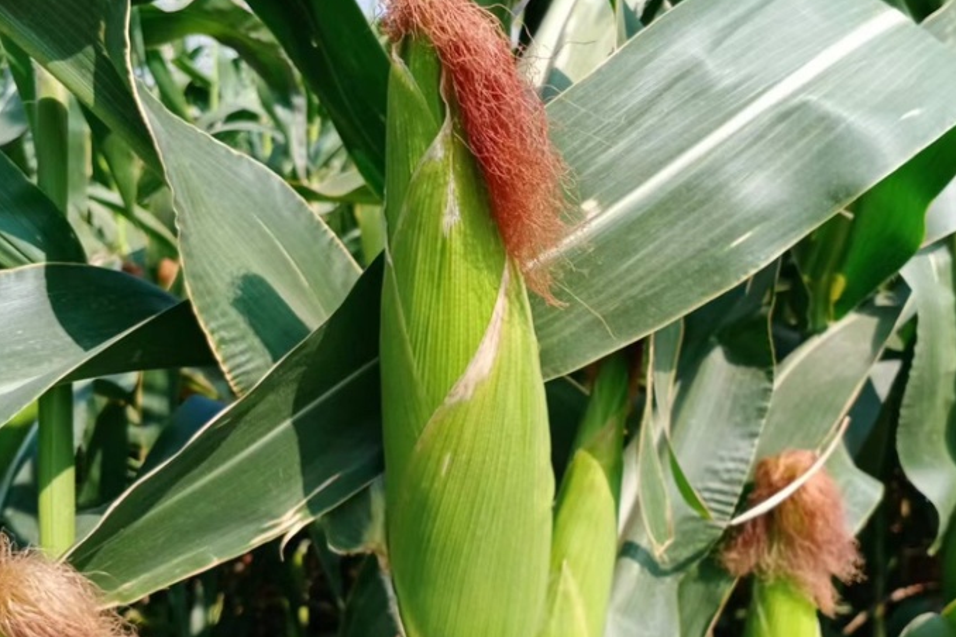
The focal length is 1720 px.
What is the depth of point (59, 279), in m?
0.655
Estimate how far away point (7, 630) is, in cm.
58.4
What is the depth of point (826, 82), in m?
0.604
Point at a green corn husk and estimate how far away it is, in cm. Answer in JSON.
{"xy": [458, 406], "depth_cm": 56.5}
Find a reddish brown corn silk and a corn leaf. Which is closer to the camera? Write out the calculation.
Reddish brown corn silk: at (488, 109), depth ≈ 54.1 cm
Corn leaf: at (735, 143), depth ≈ 59.9 cm
Compare the depths: 54.1 < 59.9
Answer: reddish brown corn silk
